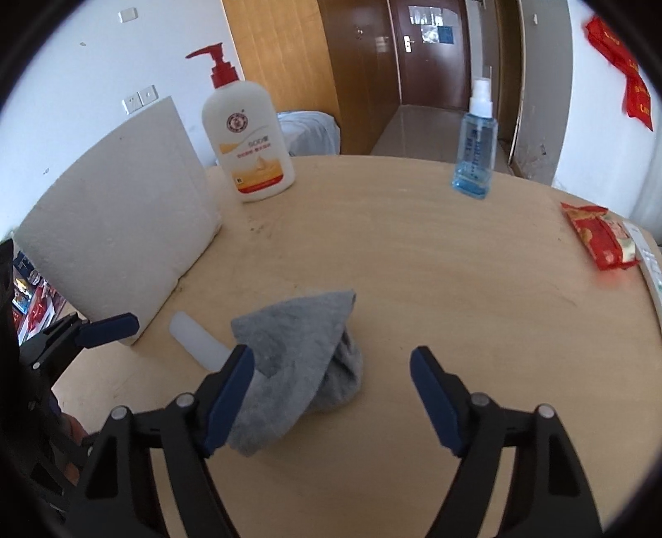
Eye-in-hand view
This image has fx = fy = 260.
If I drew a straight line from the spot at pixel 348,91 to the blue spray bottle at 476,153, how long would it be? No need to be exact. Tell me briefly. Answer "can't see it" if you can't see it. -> It comes to 1525 mm.
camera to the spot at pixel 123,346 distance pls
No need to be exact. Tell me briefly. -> That's 186 mm.
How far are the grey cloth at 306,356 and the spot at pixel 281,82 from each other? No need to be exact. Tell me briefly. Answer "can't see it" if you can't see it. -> 1636 mm
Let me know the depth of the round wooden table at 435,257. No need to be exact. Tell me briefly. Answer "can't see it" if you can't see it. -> Around 188 mm.
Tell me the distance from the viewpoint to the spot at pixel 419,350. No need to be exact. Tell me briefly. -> Close to 105 mm.
